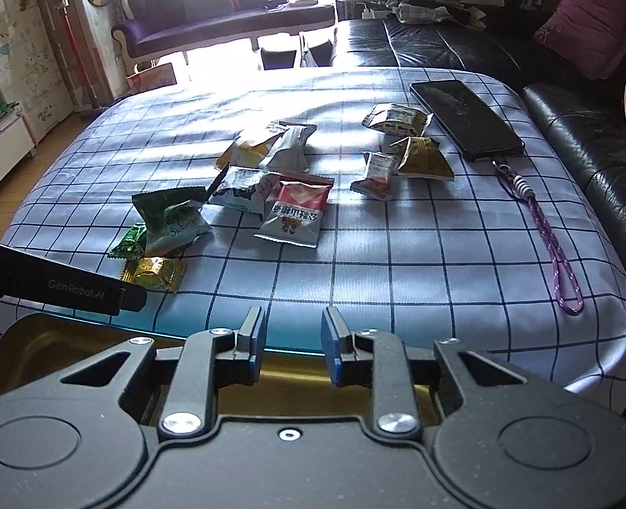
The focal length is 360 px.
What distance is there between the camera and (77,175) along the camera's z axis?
0.386 m

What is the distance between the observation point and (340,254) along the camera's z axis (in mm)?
272

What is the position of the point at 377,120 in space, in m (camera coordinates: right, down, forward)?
(0.069, -0.141, 0.366)

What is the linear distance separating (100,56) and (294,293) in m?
2.726

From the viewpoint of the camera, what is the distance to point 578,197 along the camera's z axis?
28.4 centimetres

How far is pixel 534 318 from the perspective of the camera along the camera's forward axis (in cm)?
21.8

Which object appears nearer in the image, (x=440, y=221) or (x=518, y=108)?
(x=440, y=221)

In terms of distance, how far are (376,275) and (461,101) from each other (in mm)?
273

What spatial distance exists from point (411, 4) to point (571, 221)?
1.846 metres

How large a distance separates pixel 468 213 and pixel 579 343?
0.141 m

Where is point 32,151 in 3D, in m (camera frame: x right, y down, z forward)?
(-1.865, -0.659, 1.841)

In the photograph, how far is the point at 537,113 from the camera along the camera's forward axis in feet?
3.179

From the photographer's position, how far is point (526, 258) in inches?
9.86

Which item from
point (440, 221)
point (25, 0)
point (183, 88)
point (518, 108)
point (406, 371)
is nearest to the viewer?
point (406, 371)

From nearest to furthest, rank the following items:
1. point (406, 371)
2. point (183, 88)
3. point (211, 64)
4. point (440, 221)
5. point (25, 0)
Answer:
point (406, 371), point (440, 221), point (183, 88), point (25, 0), point (211, 64)

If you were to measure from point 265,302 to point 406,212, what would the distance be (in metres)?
0.136

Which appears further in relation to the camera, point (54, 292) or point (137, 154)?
point (137, 154)

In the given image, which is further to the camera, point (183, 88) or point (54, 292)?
point (183, 88)

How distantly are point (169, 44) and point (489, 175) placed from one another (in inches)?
103.72

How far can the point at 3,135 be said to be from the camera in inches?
60.97

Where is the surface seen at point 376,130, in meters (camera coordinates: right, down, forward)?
(0.068, -0.131, 0.370)

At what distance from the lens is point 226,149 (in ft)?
1.170

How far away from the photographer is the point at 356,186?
0.306m
